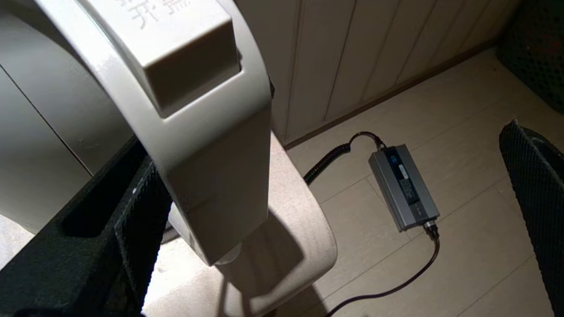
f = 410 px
| the grey power adapter at (404, 196) camera distance | 41 in. |
| measured depth of the black basket at (561, 58) | 42 in. |
| pixel (397, 190) camera depth | 41 in. |
| pixel (330, 139) or pixel (461, 262) farther away | Pixel (330, 139). |
| depth at pixel (559, 97) | 46 in. |
| real distance the black basket at (561, 58) to pixel (296, 253) | 47 in. |
| depth of pixel (477, 172) | 44 in. |
| pixel (296, 253) camera distance | 10 in. |
